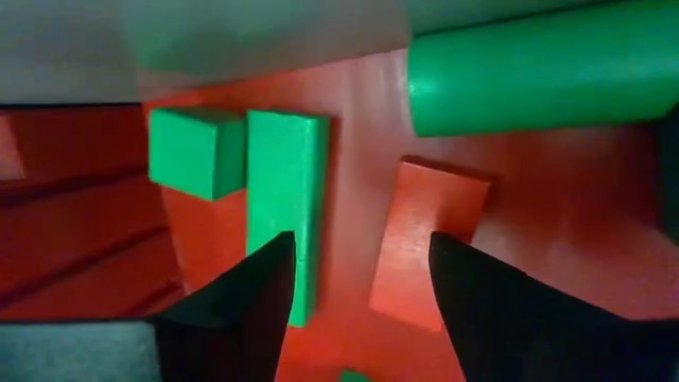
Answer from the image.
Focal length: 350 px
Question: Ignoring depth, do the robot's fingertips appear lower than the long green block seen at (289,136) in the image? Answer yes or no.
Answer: Yes.

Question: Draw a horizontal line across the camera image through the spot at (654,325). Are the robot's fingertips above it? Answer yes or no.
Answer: Yes.

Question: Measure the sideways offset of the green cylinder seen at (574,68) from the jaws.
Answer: The lateral shift required before the jaws line up with the green cylinder seen at (574,68) is 4.7 cm right.

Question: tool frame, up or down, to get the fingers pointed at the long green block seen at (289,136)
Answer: To aim directly at the long green block seen at (289,136), the end effector must shift, in its own frame, up.

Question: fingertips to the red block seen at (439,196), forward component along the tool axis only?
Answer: Along the gripper's pointing direction, the red block seen at (439,196) lies ahead of the fingertips by 1.9 cm.

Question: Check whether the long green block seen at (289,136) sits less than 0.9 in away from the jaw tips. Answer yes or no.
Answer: No

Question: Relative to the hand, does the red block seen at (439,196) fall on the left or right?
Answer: The red block seen at (439,196) lies to the gripper's right.

